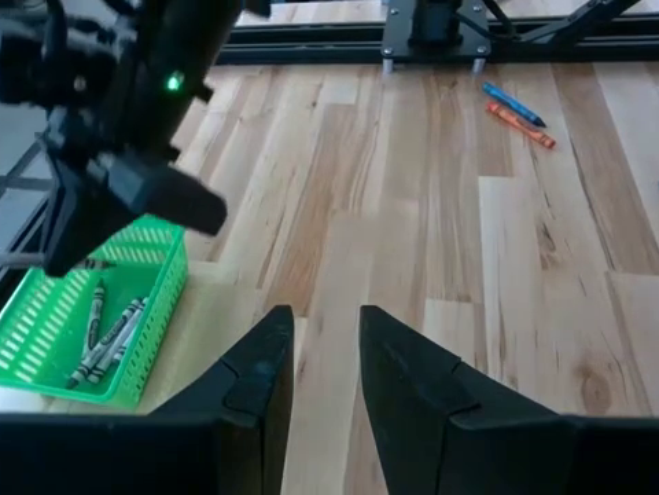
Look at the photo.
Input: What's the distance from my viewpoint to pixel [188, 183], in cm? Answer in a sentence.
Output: The distance from the camera to pixel [188, 183] is 20.3 cm.
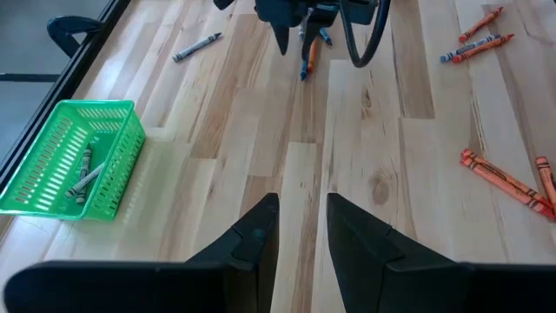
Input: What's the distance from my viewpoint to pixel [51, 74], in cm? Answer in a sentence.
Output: The distance from the camera to pixel [51, 74] is 188.3 cm.
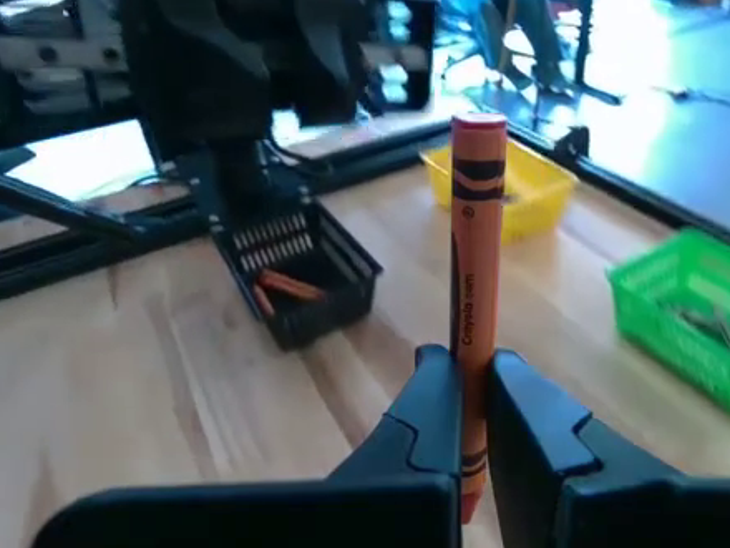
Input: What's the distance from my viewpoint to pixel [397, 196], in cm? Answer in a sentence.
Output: The distance from the camera to pixel [397, 196] is 66.9 cm.
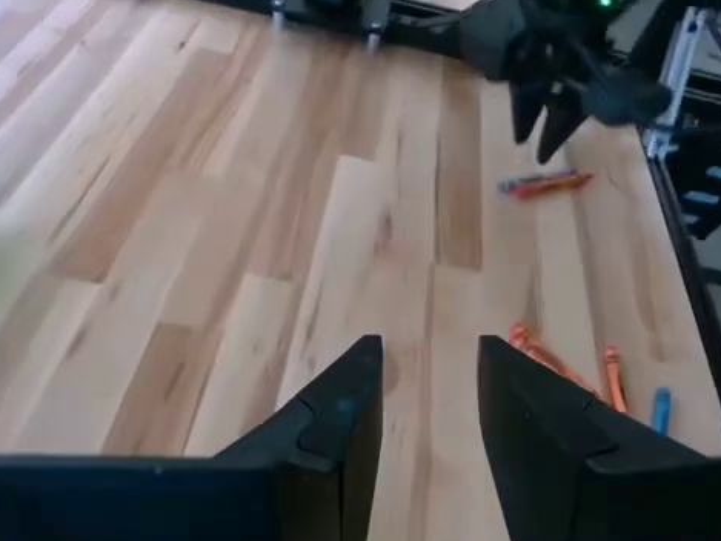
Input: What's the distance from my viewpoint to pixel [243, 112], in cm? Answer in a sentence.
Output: The distance from the camera to pixel [243, 112] is 46.3 cm.
